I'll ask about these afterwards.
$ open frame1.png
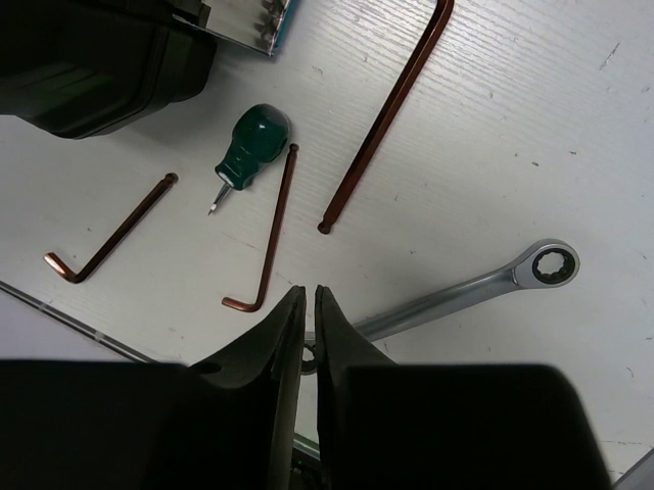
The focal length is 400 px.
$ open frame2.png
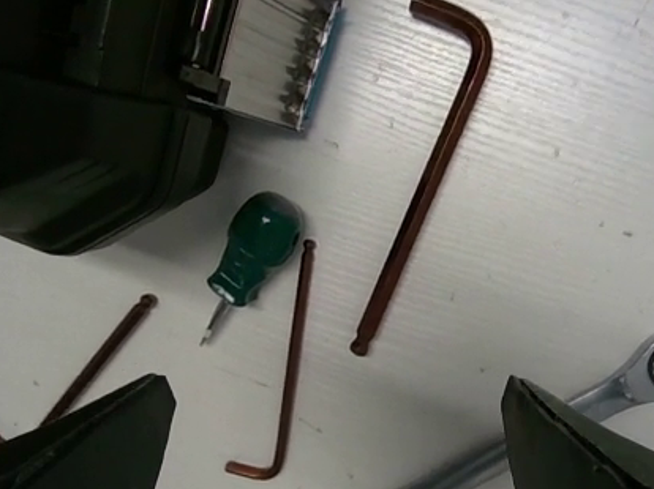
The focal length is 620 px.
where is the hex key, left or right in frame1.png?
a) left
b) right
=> a
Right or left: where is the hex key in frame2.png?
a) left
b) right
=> b
